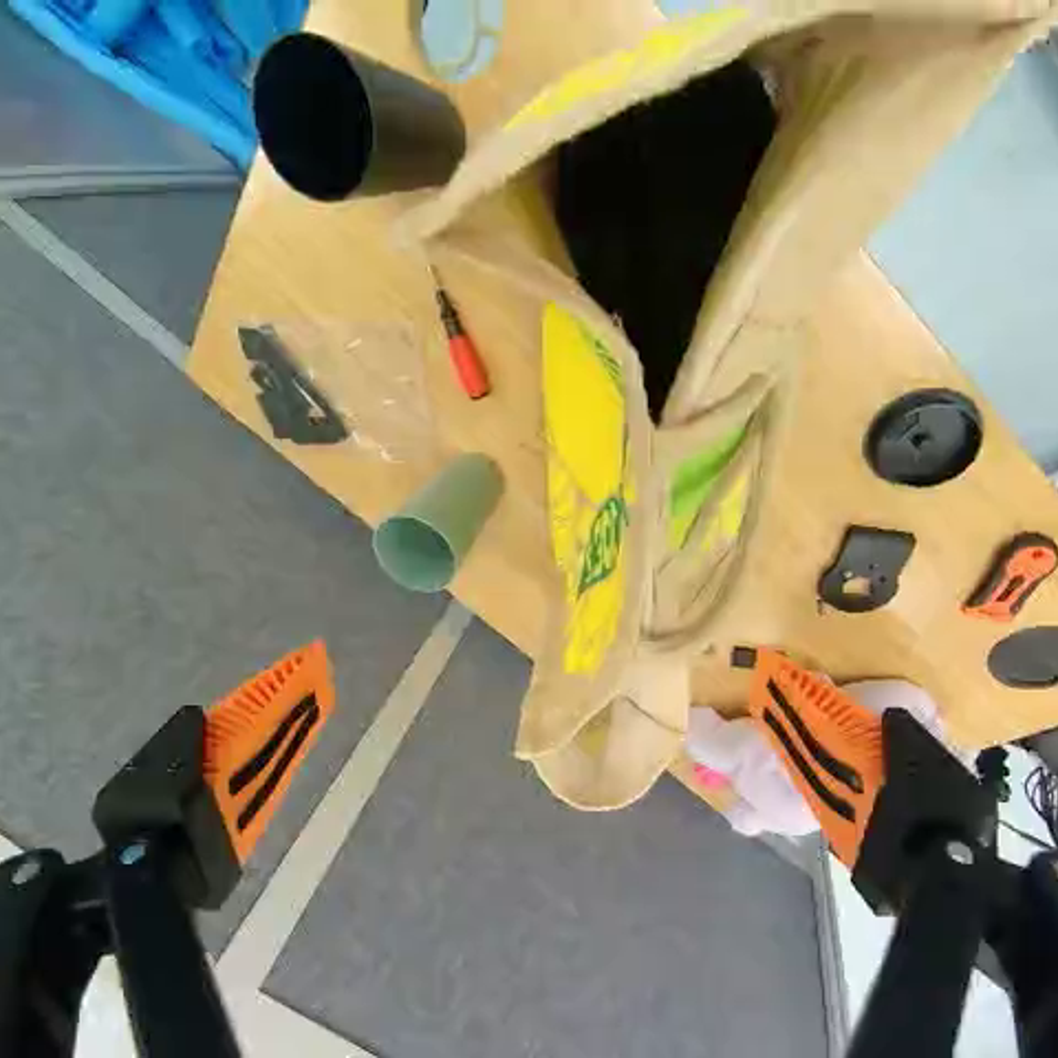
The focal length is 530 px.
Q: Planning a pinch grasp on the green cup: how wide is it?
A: 7.4 cm
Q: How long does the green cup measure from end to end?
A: 17.3 cm
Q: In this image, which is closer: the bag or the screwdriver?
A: The bag
